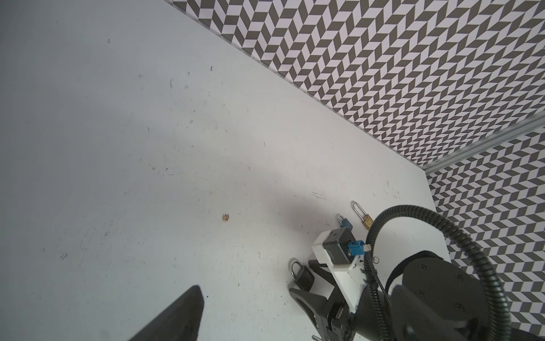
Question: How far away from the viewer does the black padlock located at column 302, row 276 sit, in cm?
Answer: about 31.8 centimetres

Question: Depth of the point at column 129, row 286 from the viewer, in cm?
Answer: about 20.9 centimetres

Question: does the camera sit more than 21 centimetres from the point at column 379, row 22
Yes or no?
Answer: yes

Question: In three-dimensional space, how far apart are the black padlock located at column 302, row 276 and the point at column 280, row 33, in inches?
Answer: about 19.2 inches

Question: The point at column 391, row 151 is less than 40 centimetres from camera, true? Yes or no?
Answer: no

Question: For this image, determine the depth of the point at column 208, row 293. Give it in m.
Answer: about 0.246 metres

